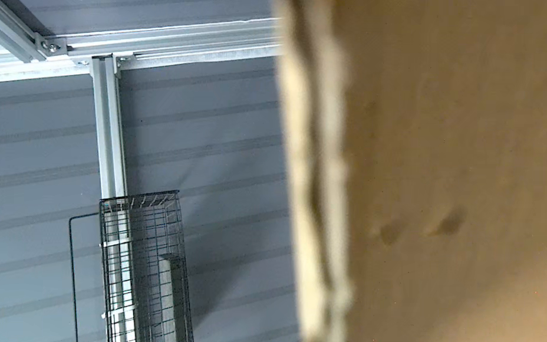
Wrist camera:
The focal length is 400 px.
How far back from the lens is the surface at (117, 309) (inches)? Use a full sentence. The photo places the surface at (117, 309) at a depth of 23.8 inches.
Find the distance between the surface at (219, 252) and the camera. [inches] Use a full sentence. The range from the camera to the surface at (219, 252) is 25.6 inches.
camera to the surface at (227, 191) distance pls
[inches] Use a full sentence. Along the camera's viewing axis, the surface at (227, 191) is 26.0 inches out.
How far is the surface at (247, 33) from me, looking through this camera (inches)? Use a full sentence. The surface at (247, 33) has a depth from the camera of 26.3 inches.
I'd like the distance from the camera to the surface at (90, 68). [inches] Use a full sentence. The distance from the camera to the surface at (90, 68) comes out to 25.5 inches.
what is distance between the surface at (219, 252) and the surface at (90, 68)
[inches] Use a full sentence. In the real scene, the surface at (219, 252) and the surface at (90, 68) are separated by 13.1 inches, point to point.
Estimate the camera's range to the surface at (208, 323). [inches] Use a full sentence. The scene depth at the surface at (208, 323) is 25.1 inches.
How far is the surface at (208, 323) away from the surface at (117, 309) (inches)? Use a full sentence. The 3D distance between the surface at (208, 323) and the surface at (117, 309) comes to 5.0 inches.
